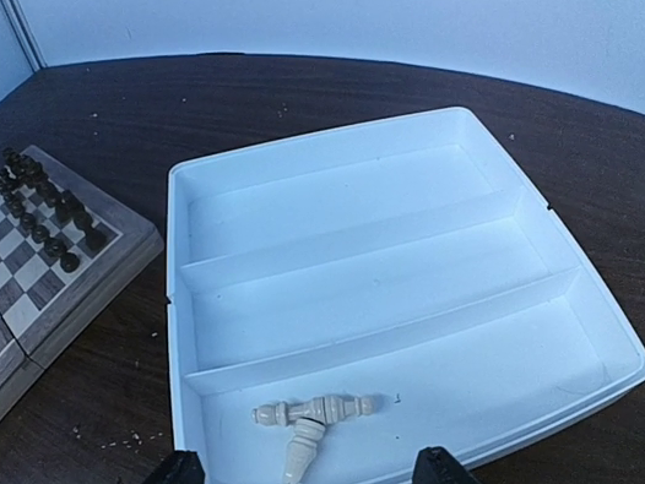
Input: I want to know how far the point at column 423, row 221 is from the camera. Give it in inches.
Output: Estimated at 11.7 in.
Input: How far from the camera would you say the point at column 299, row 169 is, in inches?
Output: Its depth is about 14.1 in.
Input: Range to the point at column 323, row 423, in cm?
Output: Somewhere near 21.7 cm.
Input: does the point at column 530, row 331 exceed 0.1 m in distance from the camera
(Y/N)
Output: Y
